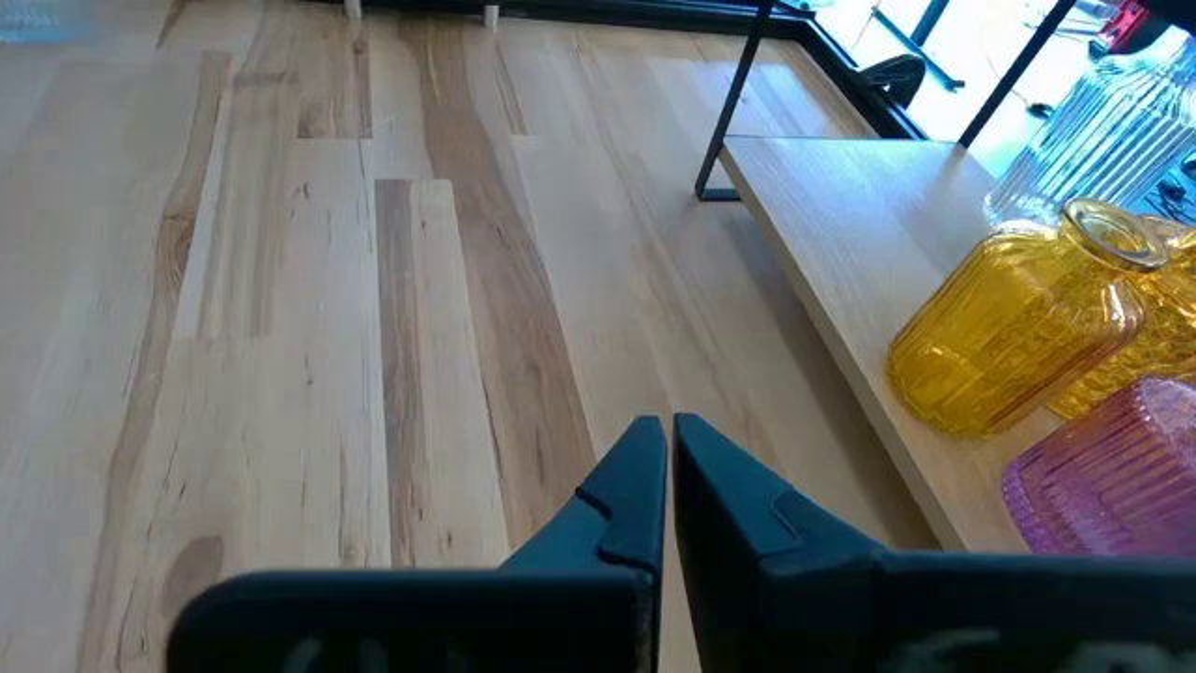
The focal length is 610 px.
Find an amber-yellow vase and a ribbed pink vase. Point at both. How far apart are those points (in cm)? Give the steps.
Amber-yellow vase: pixel (1032, 315), depth: about 21.7 cm
Ribbed pink vase: pixel (1097, 486), depth: about 21.2 cm
Gap across the image: about 6.4 cm
Depth gap = 21.7 - 21.2 = 0.5 cm
Distance = sqrt(gap across the image^2 + depth gap^2) = sqrt(6.4^2 + 0.5^2) = 6.4 cm
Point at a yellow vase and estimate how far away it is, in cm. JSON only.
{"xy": [1161, 352], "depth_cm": 24.3}
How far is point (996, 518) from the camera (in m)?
0.240
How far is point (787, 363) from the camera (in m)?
0.331
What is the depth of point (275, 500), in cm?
23.2
